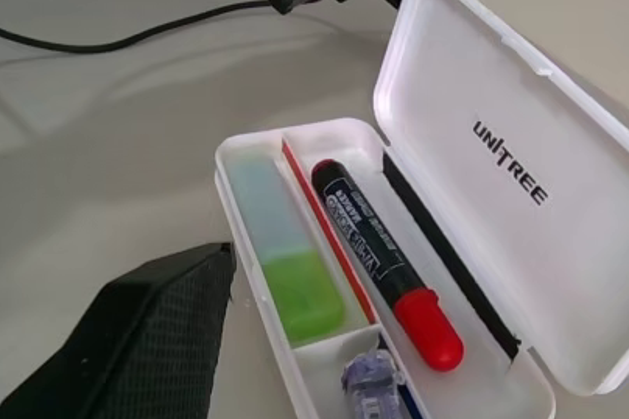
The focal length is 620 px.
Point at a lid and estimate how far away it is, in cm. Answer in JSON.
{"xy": [548, 197], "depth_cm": 23.1}
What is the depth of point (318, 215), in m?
0.29
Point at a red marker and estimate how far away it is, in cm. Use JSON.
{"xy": [413, 302], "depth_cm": 24.7}
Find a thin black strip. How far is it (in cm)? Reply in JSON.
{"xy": [500, 332], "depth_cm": 24.8}
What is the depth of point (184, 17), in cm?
44.9
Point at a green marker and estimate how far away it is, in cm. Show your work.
Pixel: (309, 302)
Edges: (258, 256), (310, 236)
Size in pixels = √((310 − 258)² + (256 − 236)²) = 56 px
Physical size ≈ 2.4 cm
Depth = focal length × physical size ÷ size in pixels = 620 × 2.4 ÷ 56 = 26.6 cm
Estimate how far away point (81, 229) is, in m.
0.28
